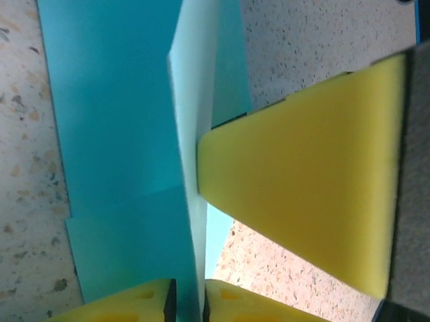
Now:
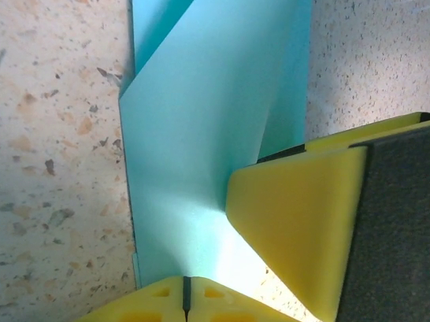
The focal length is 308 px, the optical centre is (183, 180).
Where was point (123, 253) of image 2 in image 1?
[48, 216]
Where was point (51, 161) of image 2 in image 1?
out of view
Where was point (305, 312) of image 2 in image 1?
[290, 275]
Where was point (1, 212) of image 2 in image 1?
out of view
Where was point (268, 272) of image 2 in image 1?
[237, 233]
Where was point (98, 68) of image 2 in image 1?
out of view
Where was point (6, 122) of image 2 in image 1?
out of view
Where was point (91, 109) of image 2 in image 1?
out of view
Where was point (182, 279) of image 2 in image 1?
on the gripper
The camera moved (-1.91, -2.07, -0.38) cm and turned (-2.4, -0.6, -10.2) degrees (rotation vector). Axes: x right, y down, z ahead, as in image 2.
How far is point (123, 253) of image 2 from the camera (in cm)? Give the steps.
Same point in image 1: (48, 216)
Lens distortion: small
Without the rotation = (48, 216) rotated by (2.4, 0.6, 10.2) degrees = (49, 179)
Parallax in x = 49 − 123 = -74 px
Pixels from centre = 49 − 183 = -134 px
Depth = (focal length × move right − pixels from centre × move ahead) ÷ parallax = (308 × (-1.91) − (-134) × (-0.38)) ÷ (-74) = (-588.28 − 50.92) ÷ (-74) = -639.2 ÷ (-74) = 8.6 cm
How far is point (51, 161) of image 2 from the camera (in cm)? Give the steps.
Same point in image 1: out of view, so can't triangulate
Depth ≈ 6.8 cm
